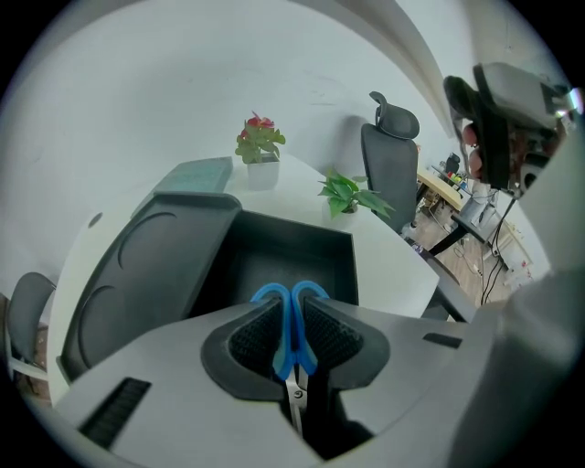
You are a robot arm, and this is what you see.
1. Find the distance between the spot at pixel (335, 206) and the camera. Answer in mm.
176
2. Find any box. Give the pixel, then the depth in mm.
(293, 252), 186 mm
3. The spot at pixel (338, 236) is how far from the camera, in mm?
155
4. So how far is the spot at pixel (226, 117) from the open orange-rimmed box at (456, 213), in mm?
Not in view.
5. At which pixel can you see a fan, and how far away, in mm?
Fan not visible.
